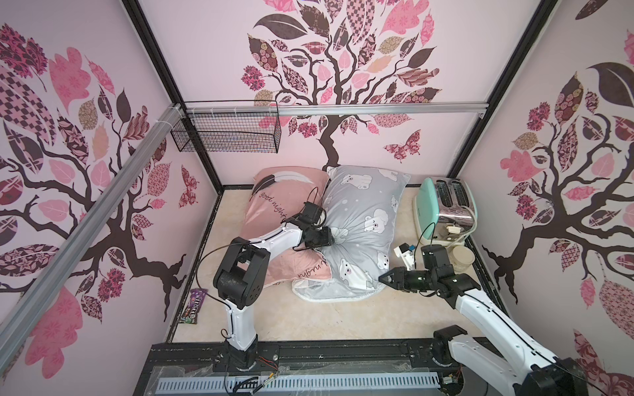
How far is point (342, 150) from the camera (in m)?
1.141
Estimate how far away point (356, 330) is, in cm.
80.8
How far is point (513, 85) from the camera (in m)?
0.859
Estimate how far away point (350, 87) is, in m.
0.914
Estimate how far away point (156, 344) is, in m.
0.776
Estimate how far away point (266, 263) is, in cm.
52.7
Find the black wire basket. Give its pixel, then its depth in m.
(248, 133), 0.819 m
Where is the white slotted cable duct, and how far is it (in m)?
(273, 381), 0.713 m
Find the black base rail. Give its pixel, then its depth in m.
(417, 356), 0.747 m
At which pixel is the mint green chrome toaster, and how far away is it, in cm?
(447, 207), 89.5 cm
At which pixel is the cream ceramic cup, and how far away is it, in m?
(461, 253), 0.912 m
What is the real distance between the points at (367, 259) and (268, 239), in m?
0.375
